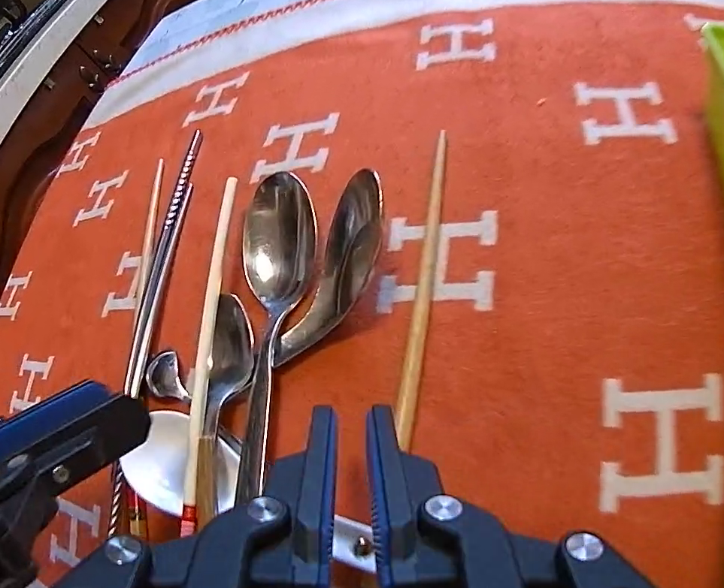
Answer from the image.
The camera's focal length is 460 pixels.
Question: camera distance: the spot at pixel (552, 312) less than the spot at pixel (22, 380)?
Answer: yes

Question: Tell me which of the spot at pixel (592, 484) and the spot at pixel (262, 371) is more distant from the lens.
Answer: I'd go with the spot at pixel (262, 371).

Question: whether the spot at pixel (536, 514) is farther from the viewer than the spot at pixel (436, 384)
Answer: no

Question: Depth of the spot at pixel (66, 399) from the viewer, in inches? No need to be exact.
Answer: The camera is 5 inches from the spot at pixel (66, 399).

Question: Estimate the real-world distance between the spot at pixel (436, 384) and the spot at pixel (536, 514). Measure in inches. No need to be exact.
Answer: About 2 inches apart.

